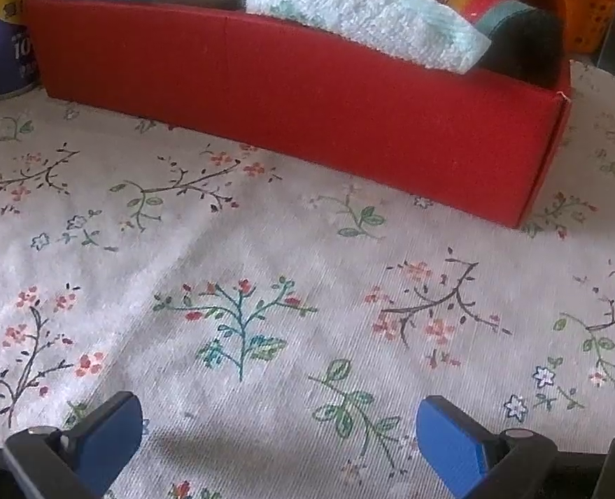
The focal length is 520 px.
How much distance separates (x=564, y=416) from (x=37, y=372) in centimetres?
18.2

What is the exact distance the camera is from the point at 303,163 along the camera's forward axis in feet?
0.797

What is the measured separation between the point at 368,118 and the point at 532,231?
8.8cm

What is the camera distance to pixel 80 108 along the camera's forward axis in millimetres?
279

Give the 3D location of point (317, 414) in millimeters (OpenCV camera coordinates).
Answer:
(3, 51, 157)

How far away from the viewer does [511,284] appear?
0.196m

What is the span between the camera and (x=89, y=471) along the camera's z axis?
91mm

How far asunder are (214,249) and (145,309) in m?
0.038

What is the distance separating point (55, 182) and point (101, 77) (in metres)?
0.067

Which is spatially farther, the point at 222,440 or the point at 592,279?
the point at 592,279

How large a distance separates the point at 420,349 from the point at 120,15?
0.203 meters

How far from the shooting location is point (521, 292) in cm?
19.4

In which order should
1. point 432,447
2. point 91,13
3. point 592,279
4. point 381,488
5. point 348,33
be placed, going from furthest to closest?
point 91,13 > point 592,279 > point 348,33 > point 381,488 > point 432,447

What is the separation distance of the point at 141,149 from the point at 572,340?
21.3 cm

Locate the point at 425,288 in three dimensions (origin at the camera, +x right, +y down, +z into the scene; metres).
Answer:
(0.045, 0.015, 0.194)

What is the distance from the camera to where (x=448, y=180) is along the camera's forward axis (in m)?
0.215

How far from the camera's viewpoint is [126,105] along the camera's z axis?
268mm

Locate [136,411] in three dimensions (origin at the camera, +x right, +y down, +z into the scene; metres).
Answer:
(-0.041, 0.039, 0.118)

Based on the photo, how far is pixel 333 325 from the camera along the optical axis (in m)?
0.181

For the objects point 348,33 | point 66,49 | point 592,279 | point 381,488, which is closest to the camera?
point 381,488

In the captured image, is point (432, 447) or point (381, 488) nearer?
point (432, 447)

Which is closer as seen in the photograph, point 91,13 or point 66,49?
point 91,13

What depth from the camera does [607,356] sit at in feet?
0.570
